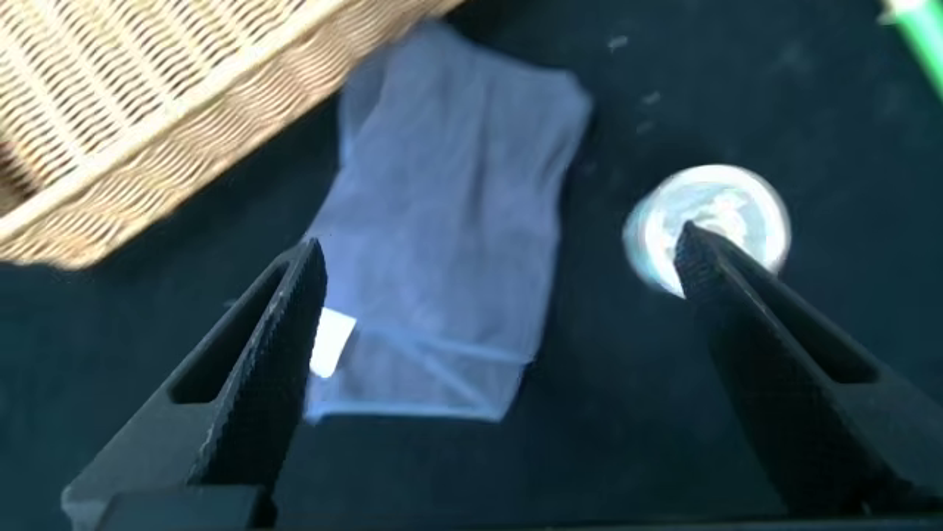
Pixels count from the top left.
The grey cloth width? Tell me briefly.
The grey cloth is roughly 12.6 cm across.
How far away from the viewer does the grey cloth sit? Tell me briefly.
The range from the camera to the grey cloth is 24.9 cm.
